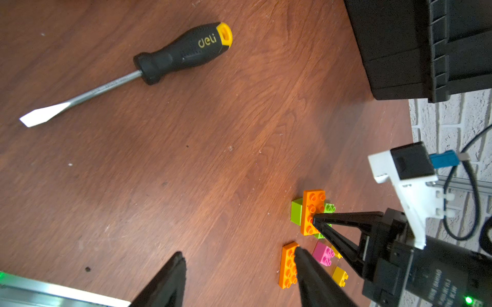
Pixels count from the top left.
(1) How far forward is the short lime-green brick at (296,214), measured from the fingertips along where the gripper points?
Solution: That'd be 14.0 centimeters.
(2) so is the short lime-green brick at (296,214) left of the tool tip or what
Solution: No
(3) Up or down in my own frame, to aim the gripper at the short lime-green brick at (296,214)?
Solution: Go down.
